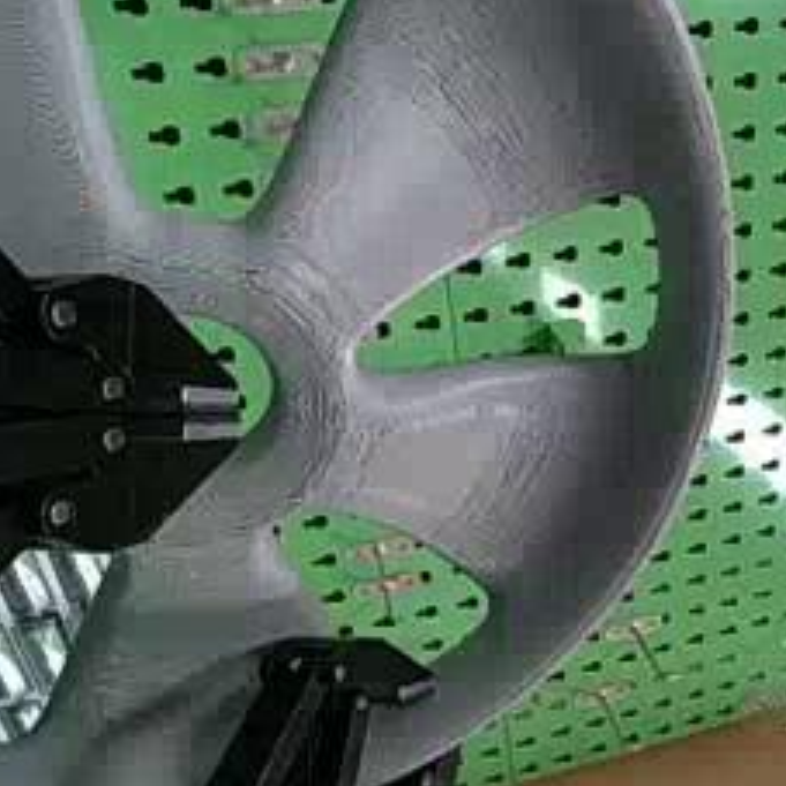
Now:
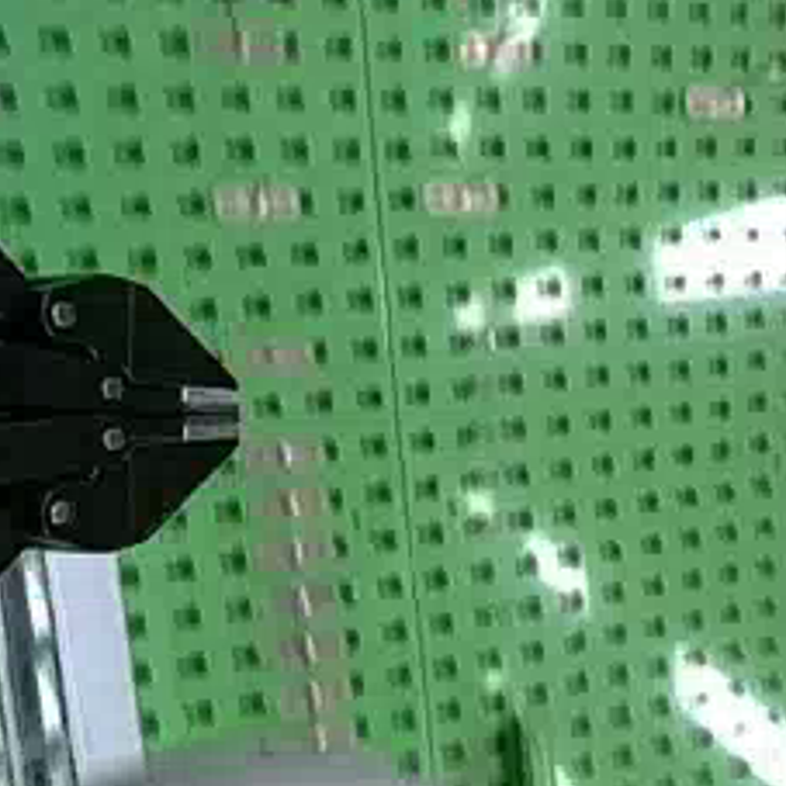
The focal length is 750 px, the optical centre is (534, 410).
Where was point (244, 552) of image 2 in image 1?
[235, 118]
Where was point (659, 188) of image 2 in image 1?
out of view
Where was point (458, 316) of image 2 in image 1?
out of view
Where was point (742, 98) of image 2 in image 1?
out of view
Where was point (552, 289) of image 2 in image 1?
out of view
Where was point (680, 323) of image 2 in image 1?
out of view
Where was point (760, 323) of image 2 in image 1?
out of view
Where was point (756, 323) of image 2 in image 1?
out of view
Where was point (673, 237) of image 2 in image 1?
out of view
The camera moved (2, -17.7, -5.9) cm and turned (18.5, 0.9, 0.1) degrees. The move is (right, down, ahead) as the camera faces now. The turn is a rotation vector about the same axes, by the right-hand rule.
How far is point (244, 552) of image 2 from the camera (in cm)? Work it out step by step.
Match in image 1: (235, 118)
Lens distortion: small
Corrected for the turn = (235, 118) rotated by (-18.5, -0.9, -0.1) degrees = (242, 373)
Disparity in y = 373 - 552 = -179 px
Pixels from centre = 373 - 410 = -37 px
Depth = (focal length * move down - pixels from centre * move ahead) / disparity = (750 * (-17.7) - (-37) * (-5.9)) / (-179) = (-13275 - 218.3) / (-179) = -13493.3 / (-179) = 75.4 cm
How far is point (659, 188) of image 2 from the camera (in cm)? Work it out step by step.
Match in image 1: out of view, so can't triangulate
Estimated depth ≈ 83.3 cm
